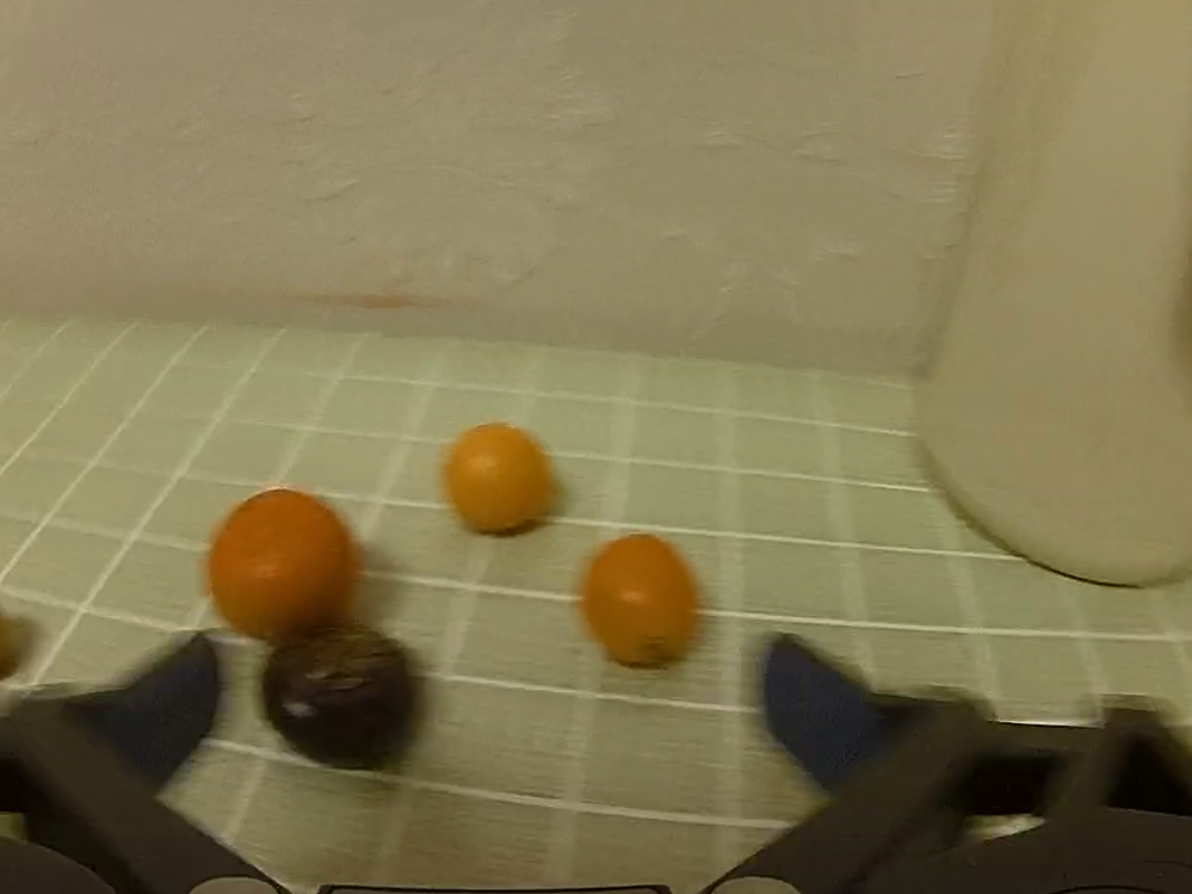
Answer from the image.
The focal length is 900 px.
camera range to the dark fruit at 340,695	20cm
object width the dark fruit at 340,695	4cm
